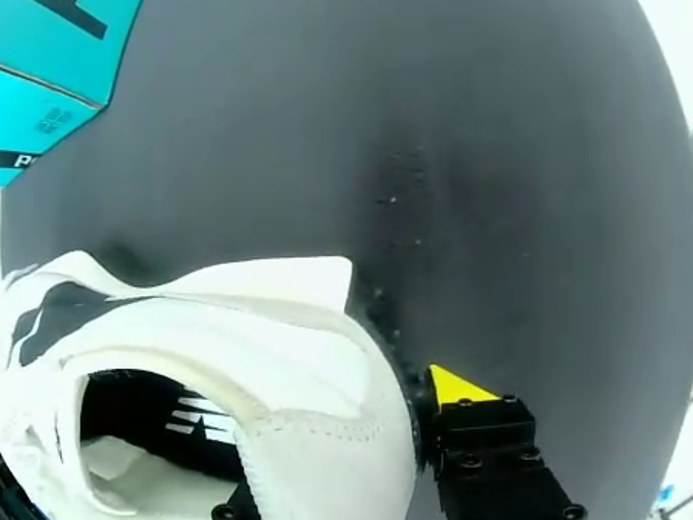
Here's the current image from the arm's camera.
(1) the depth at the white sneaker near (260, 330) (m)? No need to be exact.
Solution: About 0.08m
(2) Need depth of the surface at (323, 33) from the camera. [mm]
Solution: About 146mm
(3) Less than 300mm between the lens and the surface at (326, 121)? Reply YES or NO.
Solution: YES
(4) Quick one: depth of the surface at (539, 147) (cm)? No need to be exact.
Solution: About 13cm
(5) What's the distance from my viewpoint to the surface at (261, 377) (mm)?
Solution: About 65mm
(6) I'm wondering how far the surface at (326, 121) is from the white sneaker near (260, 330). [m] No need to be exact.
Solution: About 0.11m
